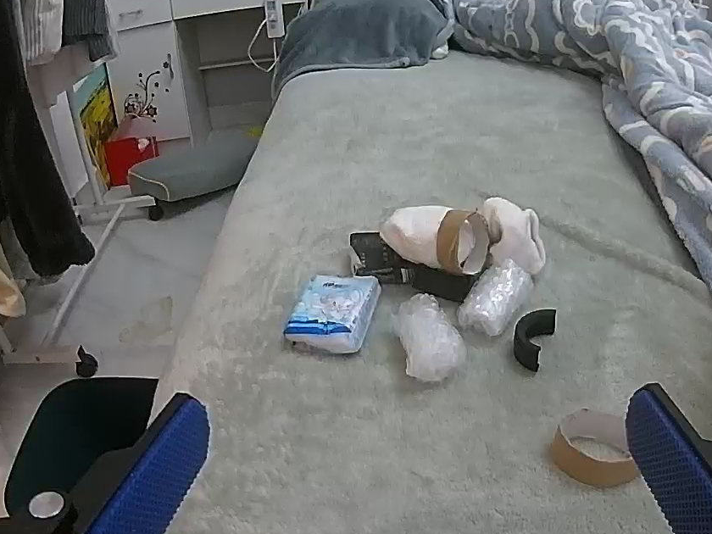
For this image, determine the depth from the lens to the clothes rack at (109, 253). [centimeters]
It's roughly 128.8 centimeters from the lens.

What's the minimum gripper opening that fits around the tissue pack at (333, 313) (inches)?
The tissue pack at (333, 313): about 2.3 inches.

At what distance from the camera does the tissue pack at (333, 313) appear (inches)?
14.7 inches from the camera.

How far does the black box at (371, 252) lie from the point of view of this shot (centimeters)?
The camera is 45.1 centimeters from the black box at (371, 252).

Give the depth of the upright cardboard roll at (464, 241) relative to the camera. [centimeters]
The camera is 39.5 centimeters from the upright cardboard roll at (464, 241).

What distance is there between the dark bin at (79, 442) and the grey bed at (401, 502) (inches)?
That's roughly 20.9 inches.

